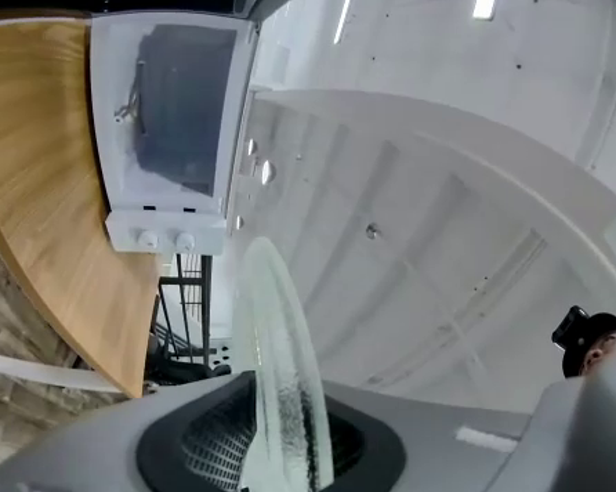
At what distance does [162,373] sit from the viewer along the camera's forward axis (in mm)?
892

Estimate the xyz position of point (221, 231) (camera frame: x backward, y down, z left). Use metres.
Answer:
(-0.393, -0.032, 0.170)

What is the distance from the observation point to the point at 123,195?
0.295m

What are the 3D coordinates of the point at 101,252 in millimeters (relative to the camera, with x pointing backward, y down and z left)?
(-286, -2, 396)

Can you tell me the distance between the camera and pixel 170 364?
89.3 cm

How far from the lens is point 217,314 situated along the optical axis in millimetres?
5977

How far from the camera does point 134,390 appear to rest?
37.3 centimetres

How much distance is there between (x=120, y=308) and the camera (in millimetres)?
362

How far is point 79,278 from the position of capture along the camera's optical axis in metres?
0.209

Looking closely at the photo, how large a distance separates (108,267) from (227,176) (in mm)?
318

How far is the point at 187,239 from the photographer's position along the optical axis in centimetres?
36.6

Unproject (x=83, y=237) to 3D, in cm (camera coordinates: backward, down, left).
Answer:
(-22.6, -3.0, 36.3)

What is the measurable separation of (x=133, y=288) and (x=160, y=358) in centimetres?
75.0

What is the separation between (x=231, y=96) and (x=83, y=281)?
1.259 ft

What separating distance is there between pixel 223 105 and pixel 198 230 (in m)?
0.227

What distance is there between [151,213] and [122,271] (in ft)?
0.658

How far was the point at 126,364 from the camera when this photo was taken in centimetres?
35.3

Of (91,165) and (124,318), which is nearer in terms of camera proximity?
(91,165)

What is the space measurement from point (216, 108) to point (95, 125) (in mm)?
197
